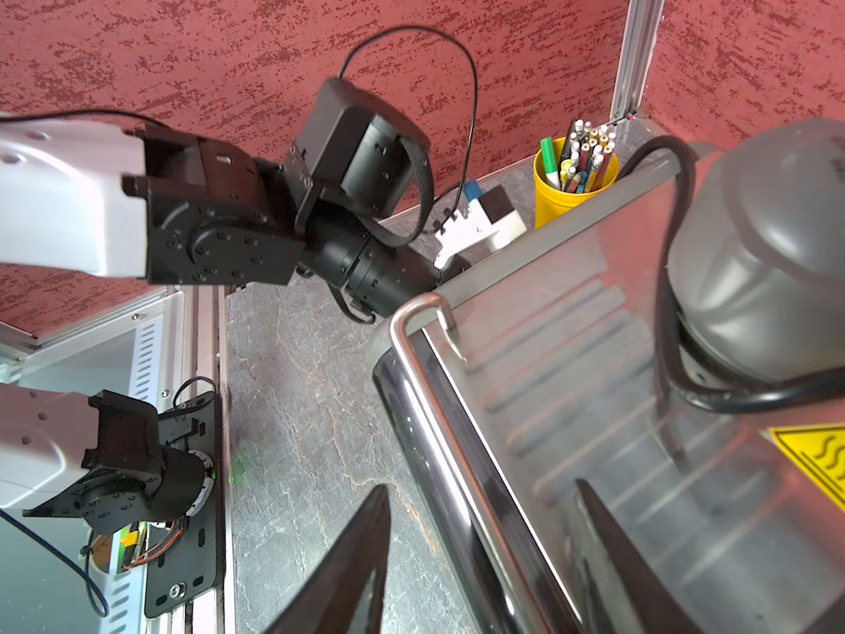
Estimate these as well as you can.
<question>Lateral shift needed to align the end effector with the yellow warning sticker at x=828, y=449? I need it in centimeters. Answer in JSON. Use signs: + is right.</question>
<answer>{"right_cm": 10.7}</answer>
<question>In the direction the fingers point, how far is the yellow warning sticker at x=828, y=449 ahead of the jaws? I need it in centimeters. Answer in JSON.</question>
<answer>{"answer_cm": 1.9}</answer>
